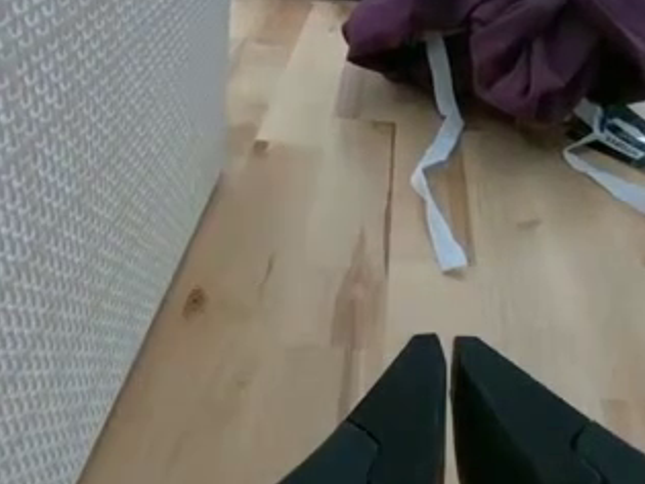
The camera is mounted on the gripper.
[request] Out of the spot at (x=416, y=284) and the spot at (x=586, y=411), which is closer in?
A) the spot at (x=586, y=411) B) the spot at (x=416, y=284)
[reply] A) the spot at (x=586, y=411)
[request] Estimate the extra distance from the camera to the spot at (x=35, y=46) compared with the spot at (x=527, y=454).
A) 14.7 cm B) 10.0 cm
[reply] B) 10.0 cm
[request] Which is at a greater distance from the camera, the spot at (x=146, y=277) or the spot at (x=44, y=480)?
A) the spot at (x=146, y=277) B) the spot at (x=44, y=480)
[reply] A) the spot at (x=146, y=277)
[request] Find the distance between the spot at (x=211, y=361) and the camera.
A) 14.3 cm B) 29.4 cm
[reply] B) 29.4 cm
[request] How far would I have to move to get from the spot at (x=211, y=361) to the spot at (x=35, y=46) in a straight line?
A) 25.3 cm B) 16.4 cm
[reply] B) 16.4 cm
